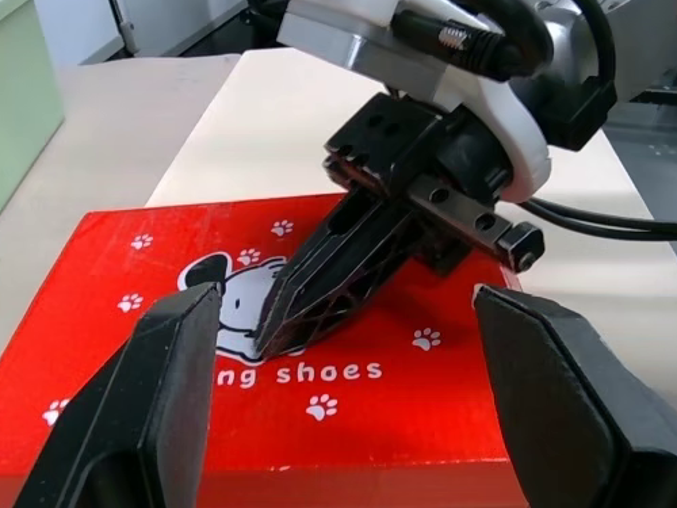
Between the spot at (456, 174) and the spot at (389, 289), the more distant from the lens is the spot at (389, 289).
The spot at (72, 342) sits 0.21 meters from the camera.
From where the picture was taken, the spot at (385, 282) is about 0.19 meters away.
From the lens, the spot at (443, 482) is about 0.17 meters away.
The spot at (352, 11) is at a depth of 0.15 meters.
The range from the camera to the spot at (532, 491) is 0.08 meters.
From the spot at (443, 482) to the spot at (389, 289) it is 0.07 meters.
